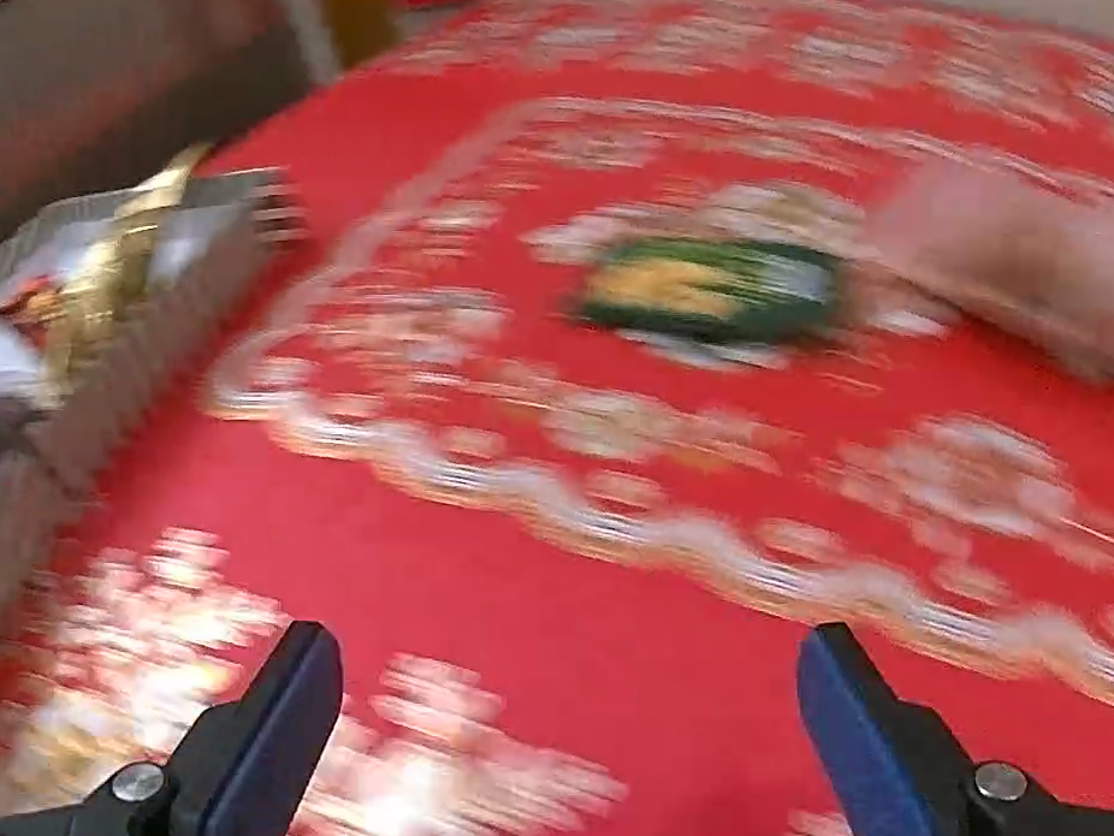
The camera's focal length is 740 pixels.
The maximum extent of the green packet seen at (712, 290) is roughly 4 inches.
